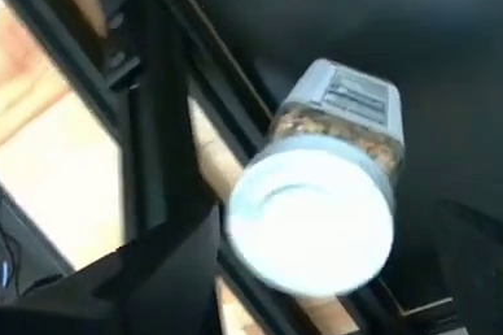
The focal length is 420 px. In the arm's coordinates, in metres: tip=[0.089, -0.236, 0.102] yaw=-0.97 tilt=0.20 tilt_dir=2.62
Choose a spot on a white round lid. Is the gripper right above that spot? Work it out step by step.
White round lid: at (311, 227)
Going straight down, the gripper lands at: (327, 215)
Gap right in the picture ≈ -0.004 m
Gap up in the picture ≈ -0.004 m
Picture right, in the arm's axes = (cos(yaw), sin(yaw)) = (cos(-0.97), sin(-0.97)) = (0.565, -0.825)
Picture up, in the arm's axes = (-sin(yaw), cos(yaw)) = (0.825, 0.565)
Move = gap right · picture right + gap up · picture up = -0.004 · (0.565, -0.825) + (-0.004) · (0.825, 0.565) = (-0.006, 0.001) m
Target = tip + move = (0.089, -0.236) + (-0.006, 0.001) = (0.083, -0.235) m
Length of the move = √((-0.006)² + 0.001²) = 0.006 m
Lined up (within 0.02 m)? 0.006 < 0.02, so yes
